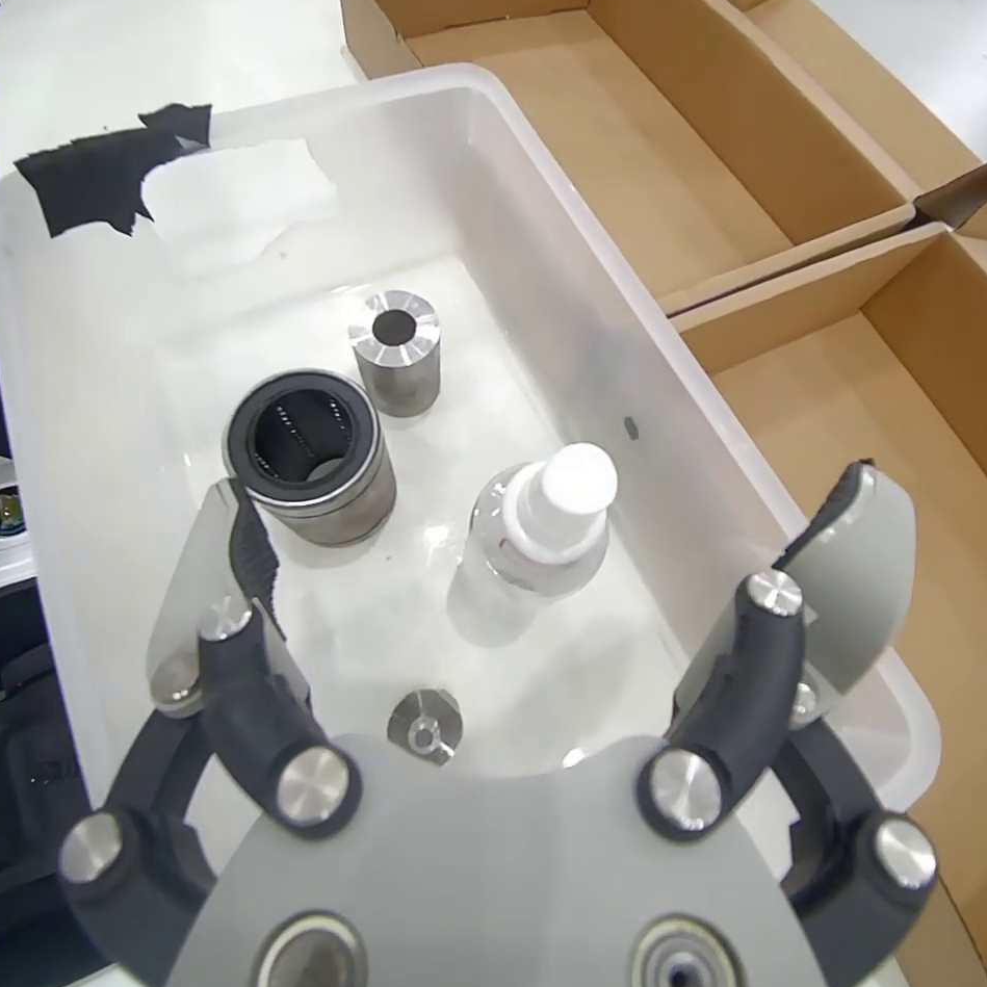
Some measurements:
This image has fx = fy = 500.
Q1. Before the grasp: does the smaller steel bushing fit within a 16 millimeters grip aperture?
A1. no

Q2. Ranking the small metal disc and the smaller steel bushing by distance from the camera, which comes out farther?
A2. the smaller steel bushing

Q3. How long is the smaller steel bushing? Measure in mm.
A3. ~58 millimeters

